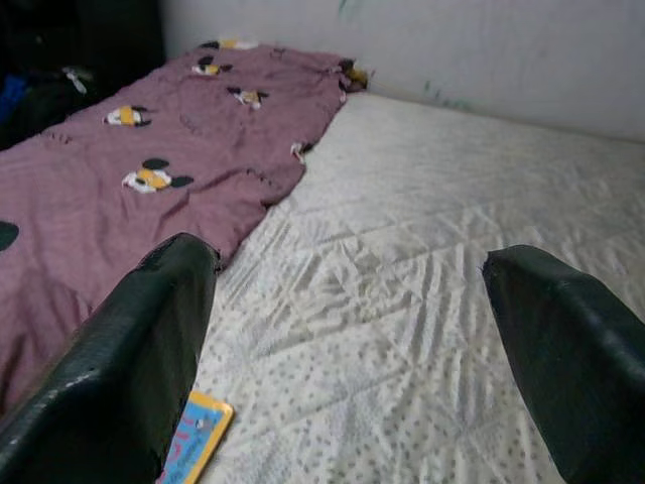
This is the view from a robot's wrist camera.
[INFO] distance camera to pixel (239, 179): 85.6 centimetres
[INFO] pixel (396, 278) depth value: 69.7 centimetres
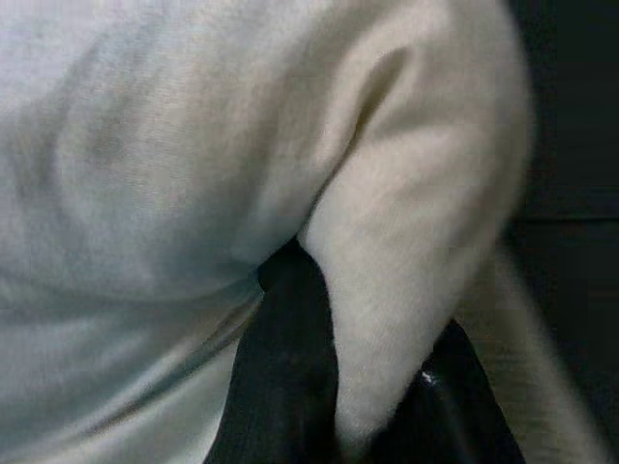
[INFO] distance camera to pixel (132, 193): 6.1 centimetres
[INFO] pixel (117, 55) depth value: 6.0 centimetres
